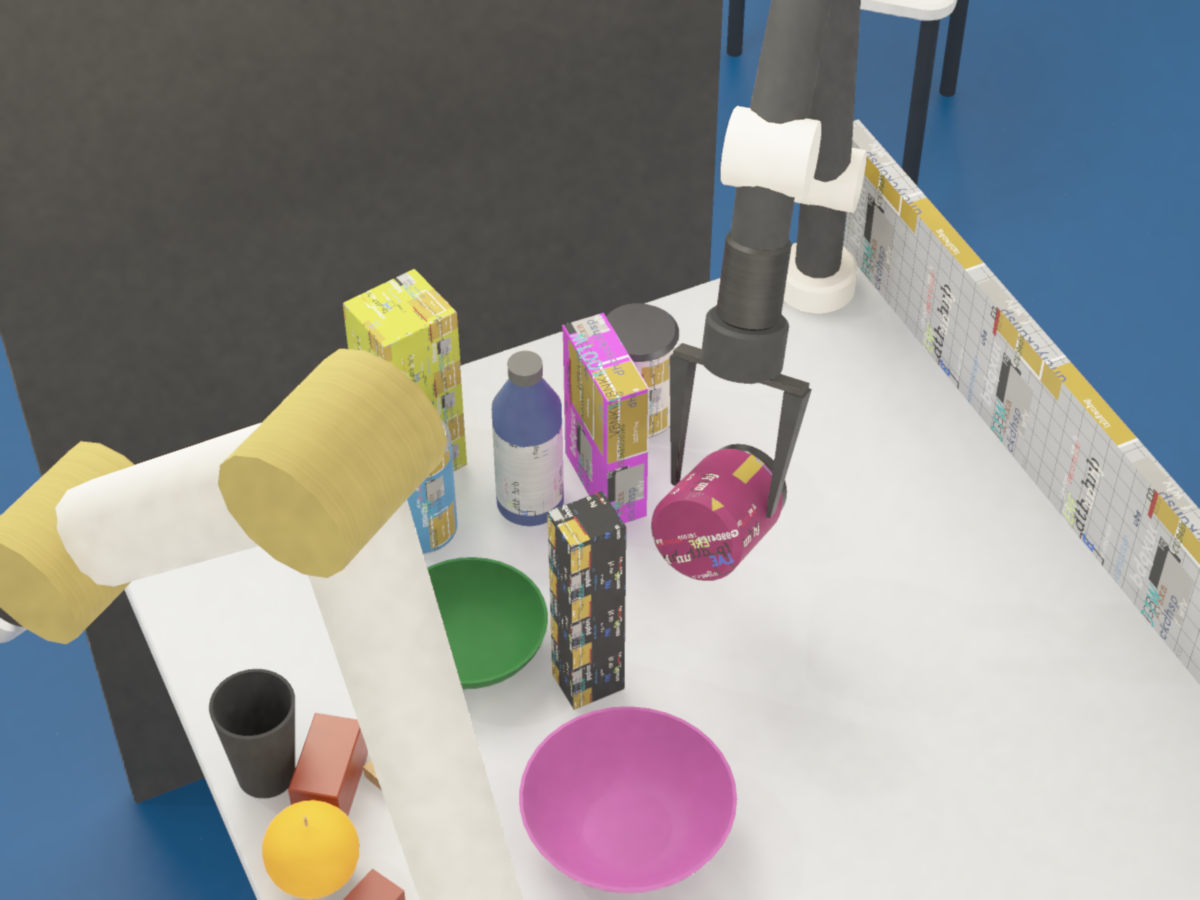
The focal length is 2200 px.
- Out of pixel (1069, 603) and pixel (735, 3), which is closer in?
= pixel (1069, 603)
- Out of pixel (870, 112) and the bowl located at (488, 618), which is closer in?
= bowl located at (488, 618)
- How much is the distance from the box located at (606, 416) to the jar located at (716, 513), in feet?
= 0.5
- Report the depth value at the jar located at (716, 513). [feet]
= 5.7
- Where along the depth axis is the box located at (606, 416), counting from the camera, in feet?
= 6.1
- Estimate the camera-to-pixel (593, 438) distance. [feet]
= 6.3
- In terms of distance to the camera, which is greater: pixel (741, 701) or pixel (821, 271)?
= pixel (821, 271)
